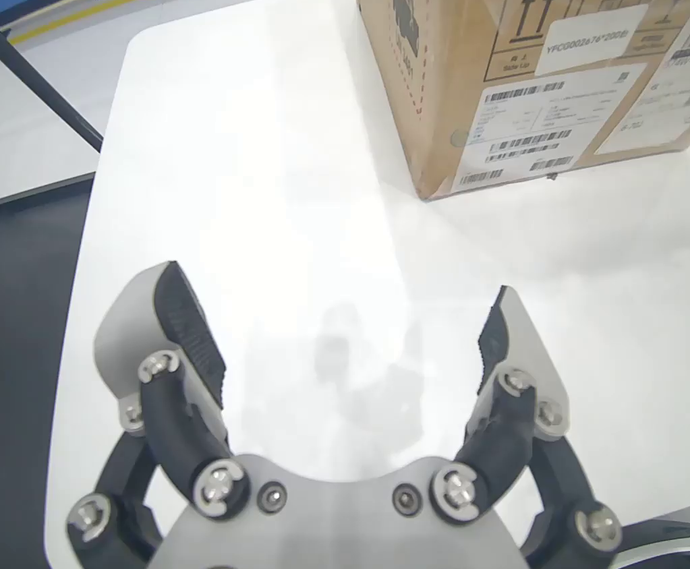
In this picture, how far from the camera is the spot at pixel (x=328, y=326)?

236 mm.

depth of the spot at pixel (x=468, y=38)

141 mm.

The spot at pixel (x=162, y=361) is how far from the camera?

79 mm.

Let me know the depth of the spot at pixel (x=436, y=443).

203 mm.

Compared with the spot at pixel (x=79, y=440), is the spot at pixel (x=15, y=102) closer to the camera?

No.

